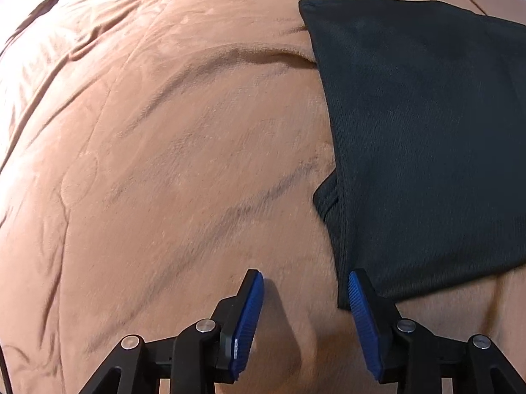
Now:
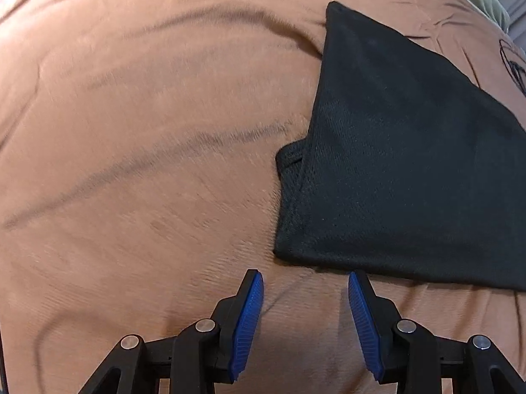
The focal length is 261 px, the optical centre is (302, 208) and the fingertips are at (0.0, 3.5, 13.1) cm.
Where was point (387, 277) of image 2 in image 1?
[468, 282]
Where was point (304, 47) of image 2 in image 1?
[295, 64]
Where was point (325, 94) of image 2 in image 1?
[337, 109]
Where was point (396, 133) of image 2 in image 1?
[429, 112]
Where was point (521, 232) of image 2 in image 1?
out of view
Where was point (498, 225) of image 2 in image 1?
out of view
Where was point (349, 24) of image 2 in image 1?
[329, 17]
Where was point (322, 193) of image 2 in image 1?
[373, 223]
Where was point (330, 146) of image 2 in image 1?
[364, 165]
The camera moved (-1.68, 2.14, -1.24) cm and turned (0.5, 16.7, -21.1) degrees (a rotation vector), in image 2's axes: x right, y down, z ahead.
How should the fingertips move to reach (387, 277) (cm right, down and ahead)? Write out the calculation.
Match in image 1: (468, 282)
Lens distortion: too large to triangulate
Depth by eye ≈ 14.3 cm
Right of the camera ≈ 4.9 cm
Down from the camera ≈ 4.0 cm
From the fingertips = (right, down, depth) - fingertips = (4.9, 4.0, 14.3) - (0.0, 3.5, 13.1) = (4.9, 0.5, 1.2) cm
Between the fingers? maybe
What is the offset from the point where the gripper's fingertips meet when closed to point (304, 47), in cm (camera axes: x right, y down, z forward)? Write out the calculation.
Match in image 1: (295, 64)
Lens distortion: too large to triangulate
Depth by eye ≈ 18.4 cm
Right of the camera ≈ 0.2 cm
Down from the camera ≈ -13.2 cm
From the fingertips = (right, down, depth) - fingertips = (0.2, -13.2, 18.4) - (0.0, 3.5, 13.1) = (0.2, -16.7, 5.3) cm
Between the fingers? no
